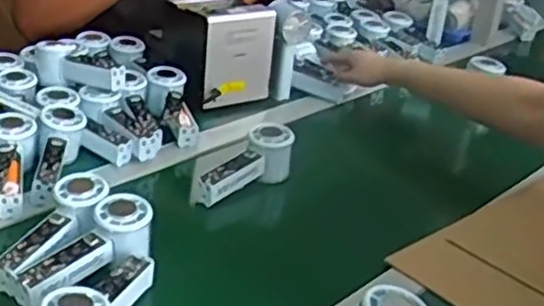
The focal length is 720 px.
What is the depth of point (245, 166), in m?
0.851
